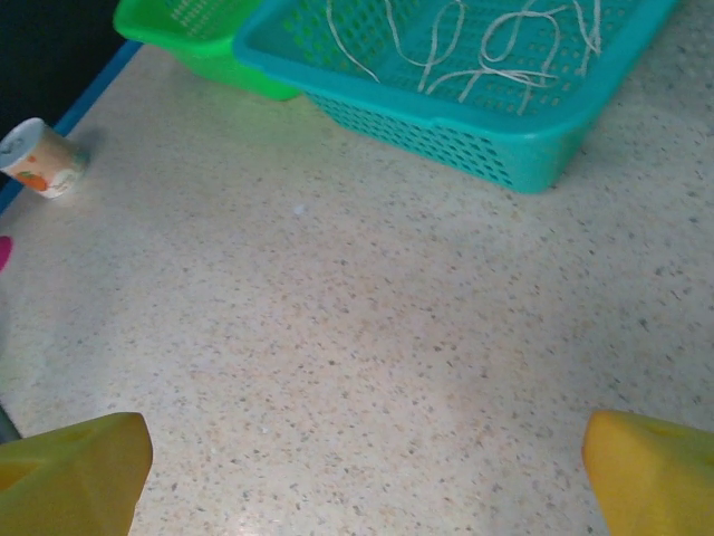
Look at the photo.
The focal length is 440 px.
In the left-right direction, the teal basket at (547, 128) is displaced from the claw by 7.5 cm to the right.
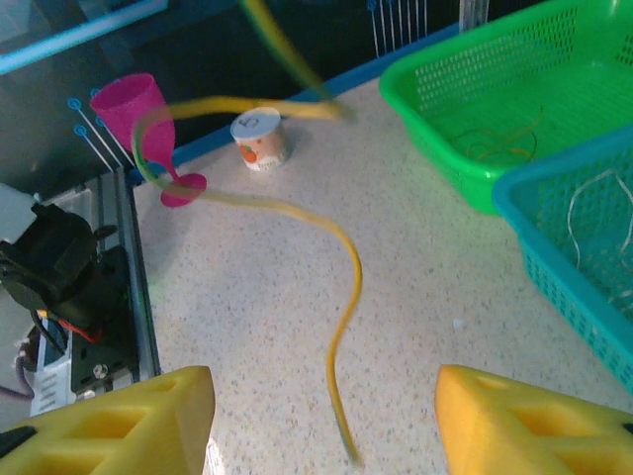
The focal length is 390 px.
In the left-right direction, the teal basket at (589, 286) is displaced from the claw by 17.2 cm to the right.
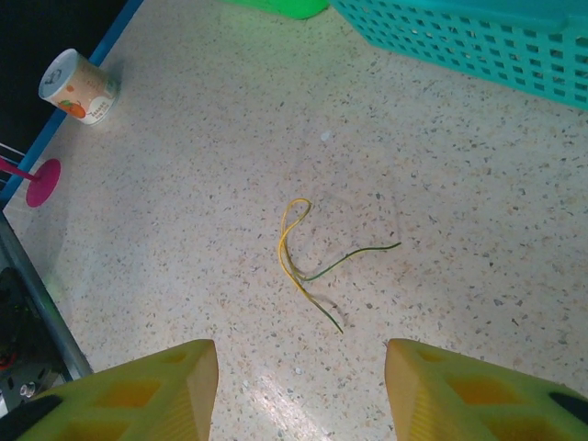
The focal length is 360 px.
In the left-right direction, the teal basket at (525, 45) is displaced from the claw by 10.5 cm to the right.
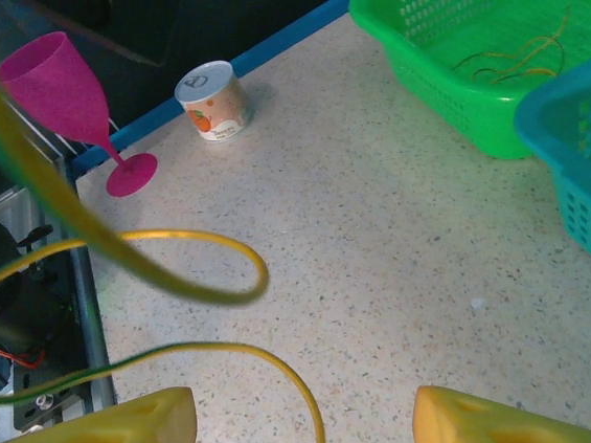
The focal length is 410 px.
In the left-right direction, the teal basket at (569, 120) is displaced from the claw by 16.2 cm to the right.
